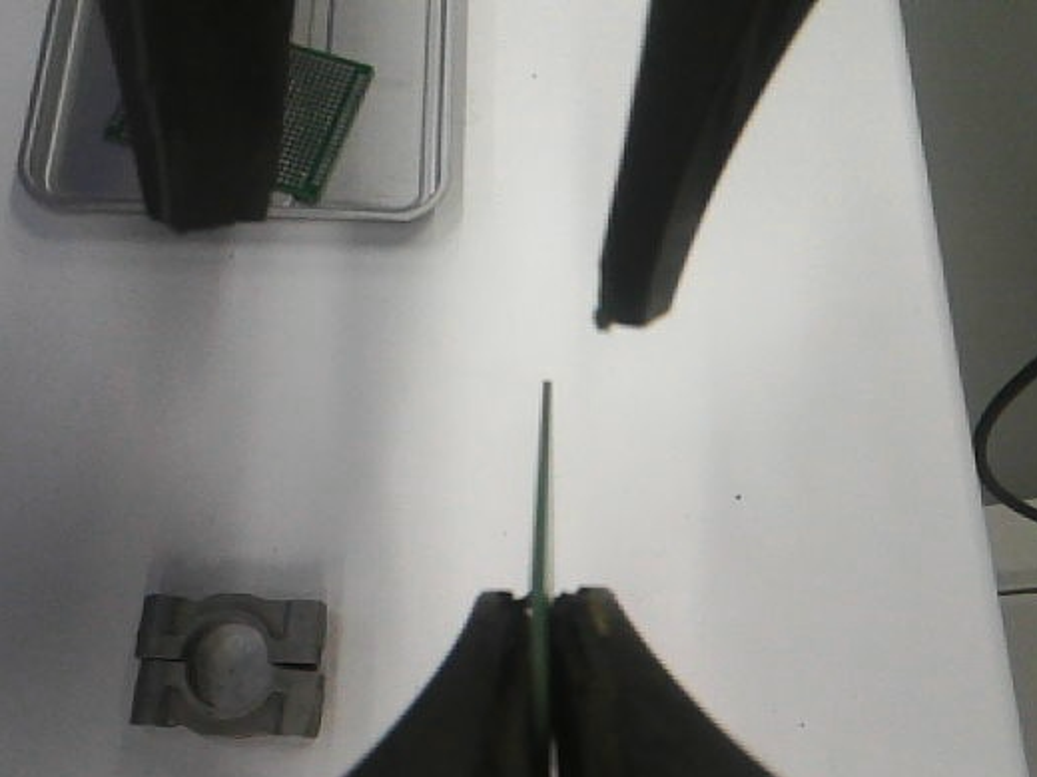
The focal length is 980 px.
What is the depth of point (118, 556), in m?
0.300
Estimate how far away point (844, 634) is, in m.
0.307
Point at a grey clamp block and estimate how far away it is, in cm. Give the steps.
Location: (230, 662)
Opposite edges: (139, 658), (320, 671)
Size in the image = √((320 - 139)² + (671 - 658)²) = 181 px
Real size ≈ 5.1 cm
Depth = focal length · real size / size in the image = 980 · 5.1 / 181 = 27.6 cm
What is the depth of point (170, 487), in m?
0.308
